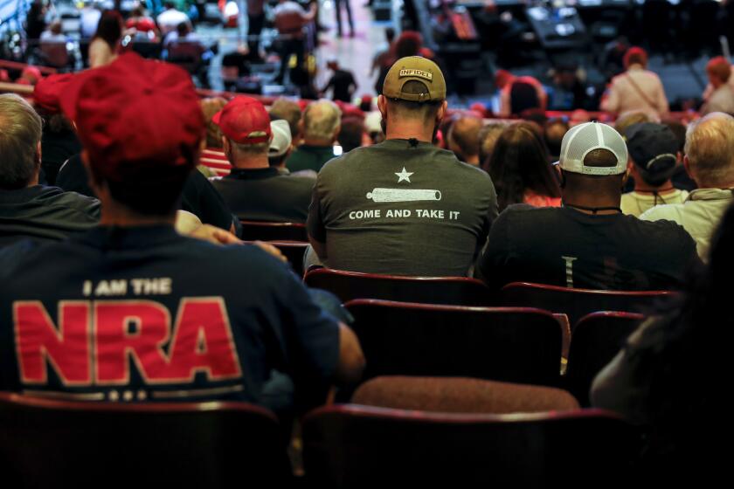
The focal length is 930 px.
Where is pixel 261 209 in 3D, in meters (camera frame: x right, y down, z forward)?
(-0.49, -0.16, 4.30)

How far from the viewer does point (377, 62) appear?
39.4ft

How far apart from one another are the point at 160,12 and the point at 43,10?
6.13 feet

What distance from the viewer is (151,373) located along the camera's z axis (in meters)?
1.70

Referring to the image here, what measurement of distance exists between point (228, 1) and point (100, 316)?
51.6ft

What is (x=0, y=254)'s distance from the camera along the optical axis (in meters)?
1.80

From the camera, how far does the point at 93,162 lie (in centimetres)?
173

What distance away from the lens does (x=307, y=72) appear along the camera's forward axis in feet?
42.2

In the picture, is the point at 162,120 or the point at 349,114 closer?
the point at 162,120

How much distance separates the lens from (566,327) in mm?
2672

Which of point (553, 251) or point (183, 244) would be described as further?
point (553, 251)

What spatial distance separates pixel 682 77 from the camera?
561 inches

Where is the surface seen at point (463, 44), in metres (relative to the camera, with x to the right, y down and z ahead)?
(1.50, -3.11, 14.41)

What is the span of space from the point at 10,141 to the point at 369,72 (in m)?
12.0

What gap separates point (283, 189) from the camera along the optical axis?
4289 millimetres

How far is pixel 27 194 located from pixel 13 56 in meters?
11.1

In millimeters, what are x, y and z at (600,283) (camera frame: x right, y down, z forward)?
(722, 120, 2861)

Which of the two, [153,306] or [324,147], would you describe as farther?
[324,147]

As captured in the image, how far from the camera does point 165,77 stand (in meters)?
1.75

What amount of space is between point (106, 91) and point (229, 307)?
1.50 ft

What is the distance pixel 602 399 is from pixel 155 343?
2.80ft

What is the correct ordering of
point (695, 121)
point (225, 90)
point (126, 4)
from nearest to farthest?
1. point (695, 121)
2. point (225, 90)
3. point (126, 4)

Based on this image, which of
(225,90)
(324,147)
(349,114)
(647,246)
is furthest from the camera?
(225,90)
